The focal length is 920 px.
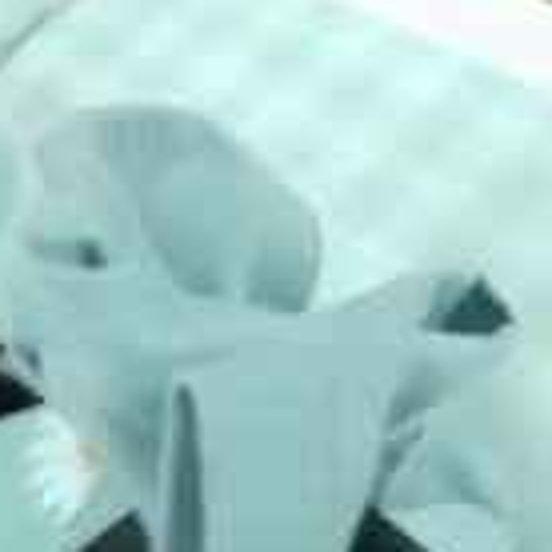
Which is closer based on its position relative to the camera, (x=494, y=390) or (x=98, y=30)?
(x=494, y=390)

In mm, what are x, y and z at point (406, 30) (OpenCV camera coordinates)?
(103, -196, 739)

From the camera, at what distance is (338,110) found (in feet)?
2.367

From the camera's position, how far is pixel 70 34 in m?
0.845

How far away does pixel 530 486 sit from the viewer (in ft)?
1.797

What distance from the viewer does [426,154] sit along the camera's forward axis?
67.8cm

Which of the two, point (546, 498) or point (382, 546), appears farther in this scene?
point (546, 498)

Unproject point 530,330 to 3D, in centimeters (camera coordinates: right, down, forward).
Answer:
(16.3, 3.5, 59.4)

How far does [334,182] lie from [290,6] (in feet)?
0.617

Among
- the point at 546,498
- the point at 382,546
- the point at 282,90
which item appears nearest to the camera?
the point at 382,546

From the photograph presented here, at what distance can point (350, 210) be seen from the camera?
0.674 meters

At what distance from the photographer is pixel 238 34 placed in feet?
2.585

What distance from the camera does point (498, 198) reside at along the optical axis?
2.109 ft

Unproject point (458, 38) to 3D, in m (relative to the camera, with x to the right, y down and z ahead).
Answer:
(0.140, -0.184, 0.720)

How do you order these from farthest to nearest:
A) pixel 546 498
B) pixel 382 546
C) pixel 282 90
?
pixel 282 90, pixel 546 498, pixel 382 546

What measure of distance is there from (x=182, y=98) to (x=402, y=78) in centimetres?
18.4

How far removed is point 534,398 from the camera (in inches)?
22.55

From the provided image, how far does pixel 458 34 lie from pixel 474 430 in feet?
1.053

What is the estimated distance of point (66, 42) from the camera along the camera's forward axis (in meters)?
0.841

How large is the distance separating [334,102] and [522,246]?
19.8 cm

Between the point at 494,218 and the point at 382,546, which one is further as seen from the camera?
the point at 494,218

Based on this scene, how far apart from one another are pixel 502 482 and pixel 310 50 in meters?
0.386

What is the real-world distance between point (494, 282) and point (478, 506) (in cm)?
15.1
